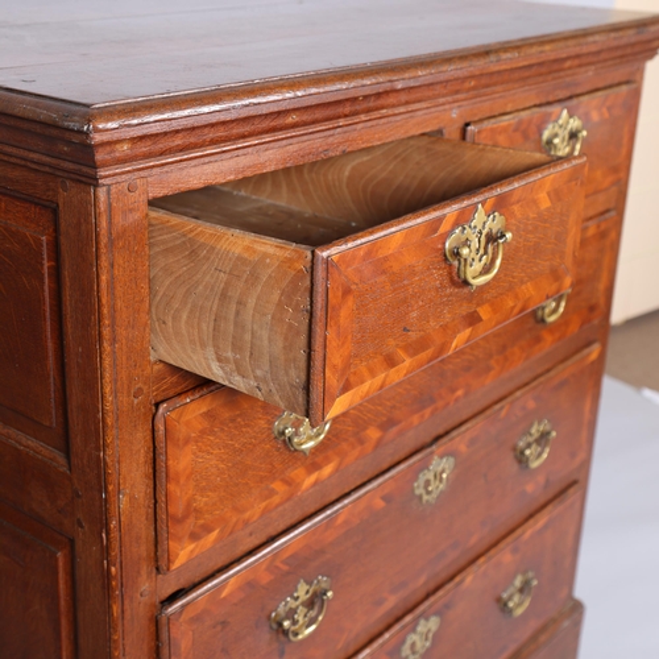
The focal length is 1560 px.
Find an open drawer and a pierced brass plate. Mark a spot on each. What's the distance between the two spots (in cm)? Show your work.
Open drawer: pixel (359, 266), depth ≈ 151.8 cm
Pierced brass plate: pixel (479, 247), depth ≈ 166.6 cm
Difference across the image ≈ 13.4 cm
Depth difference = 166.6 − 151.8 = 14.8 cm
Straight-line distance = √(difference across the image² + depth difference²) = √(13.4² + 14.8²) = 20.0 cm
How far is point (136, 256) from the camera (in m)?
1.521
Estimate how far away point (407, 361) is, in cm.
163.2
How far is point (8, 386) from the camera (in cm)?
163.3
